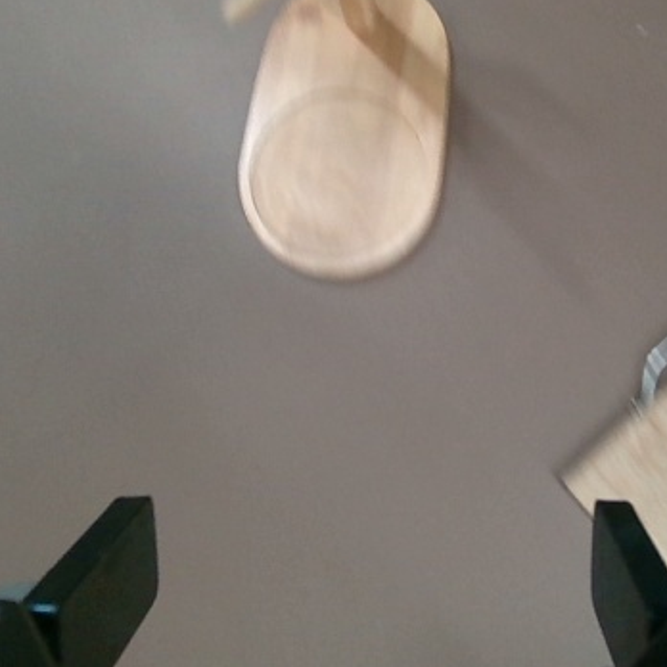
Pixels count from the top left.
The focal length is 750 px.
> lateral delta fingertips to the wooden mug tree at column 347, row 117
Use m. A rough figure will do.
Left: 0.04 m
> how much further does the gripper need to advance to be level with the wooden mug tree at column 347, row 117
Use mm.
361 mm
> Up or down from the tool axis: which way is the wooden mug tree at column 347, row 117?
Up
